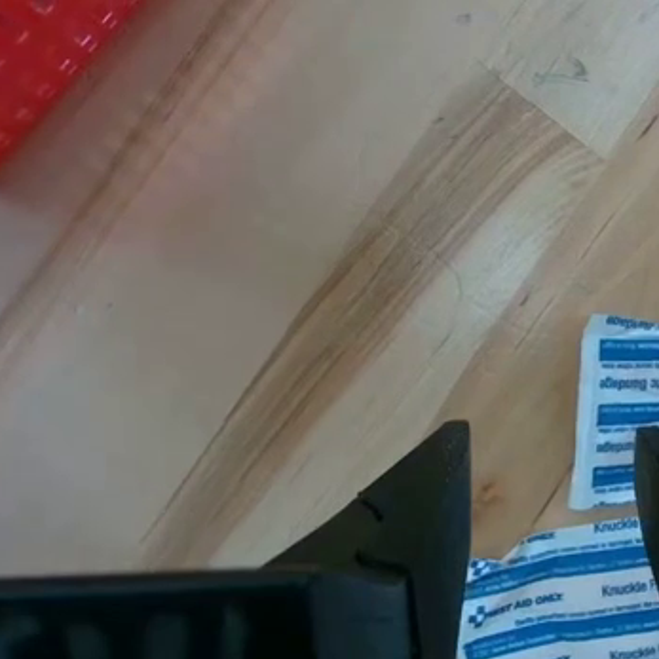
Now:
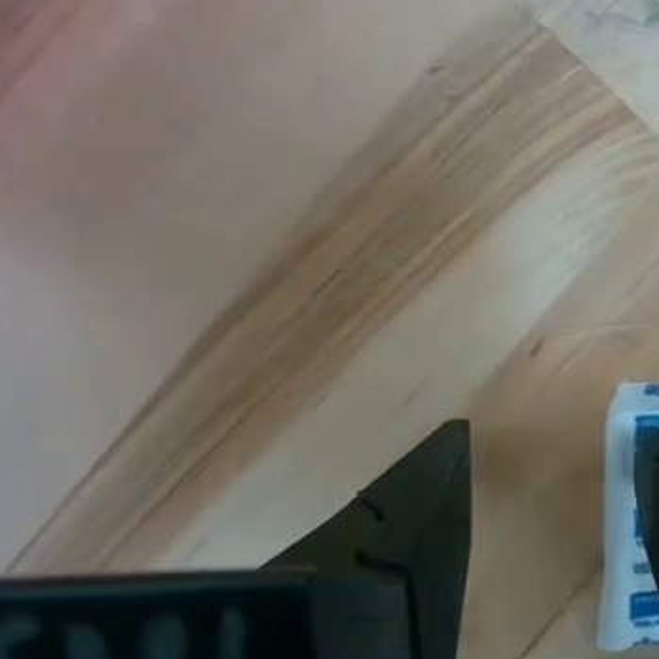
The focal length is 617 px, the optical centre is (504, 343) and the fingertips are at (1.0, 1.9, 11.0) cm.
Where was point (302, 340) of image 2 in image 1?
[366, 310]
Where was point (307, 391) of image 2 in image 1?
[372, 344]
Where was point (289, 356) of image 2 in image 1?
[358, 321]
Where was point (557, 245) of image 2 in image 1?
[533, 228]
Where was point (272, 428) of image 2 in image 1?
[351, 372]
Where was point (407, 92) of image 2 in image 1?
[423, 135]
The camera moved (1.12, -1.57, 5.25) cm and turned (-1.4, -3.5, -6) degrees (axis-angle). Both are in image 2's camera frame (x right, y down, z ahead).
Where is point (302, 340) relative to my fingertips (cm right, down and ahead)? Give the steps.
Match in image 1: (366, 310)
Lens distortion: small
Without the rotation = (366, 310) rotated by (1.4, 3.5, 6) degrees = (410, 283)
Shift in x = 410 - 302 = 108 px
Pixels from centre = 410 - 504 = -94 px
Depth = (focal length * move right - pixels from centre * move ahead) / shift = (617 * 1.12 - (-94) * 5.25) / 108 = (691.04 - (-493.5)) / 108 = 1184.54 / 108 = 11.0 cm
Right of the camera = (x - centre x) * depth / focal length = (302 - 504) * 11.0 / 617 = -3.6 cm
Down from the camera = (y - centre y) * depth / focal length = (340 - 343) * 11.0 / 617 = -0.1 cm
Offset = (right, down, depth) - fingertips = (-3.6, -0.1, 11.0) - (1.0, 1.9, 11.0) = (-4.6, -2.0, 0.0) cm
Between the fingers? no
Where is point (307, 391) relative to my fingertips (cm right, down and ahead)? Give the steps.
Match in image 1: (372, 344)
Lens distortion: small
Without the rotation = (372, 344) rotated by (1.4, 3.5, 6) degrees = (412, 317)
Shift in x = 412 - 307 = 105 px
Pixels from centre = 412 - 504 = -92 px
Depth = (focal length * move right - pixels from centre * move ahead) / shift = (617 * 1.12 - (-92) * 5.25) / 105 = (691.04 - (-483)) / 105 = 1174.04 / 105 = 11.2 cm
Right of the camera = (x - centre x) * depth / focal length = (307 - 504) * 11.2 / 617 = -3.6 cm
Down from the camera = (y - centre y) * depth / focal length = (391 - 343) * 11.2 / 617 = 0.9 cm
Offset = (right, down, depth) - fingertips = (-3.6, 0.9, 11.2) - (1.0, 1.9, 11.0) = (-4.6, -1.0, 0.2) cm
Between the fingers? maybe
